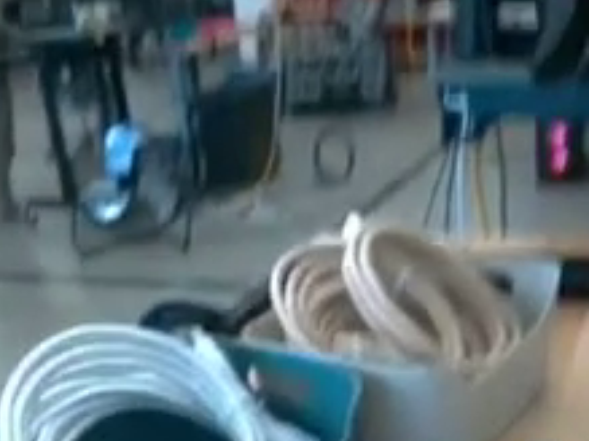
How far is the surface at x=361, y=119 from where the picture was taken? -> approximately 186.5 inches
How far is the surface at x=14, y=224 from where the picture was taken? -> approximately 166.5 inches
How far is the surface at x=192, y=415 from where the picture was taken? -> approximately 19.0 inches
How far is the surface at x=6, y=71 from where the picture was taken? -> approximately 162.3 inches
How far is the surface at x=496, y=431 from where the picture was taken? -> approximately 19.4 inches
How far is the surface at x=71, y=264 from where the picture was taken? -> approximately 142.5 inches
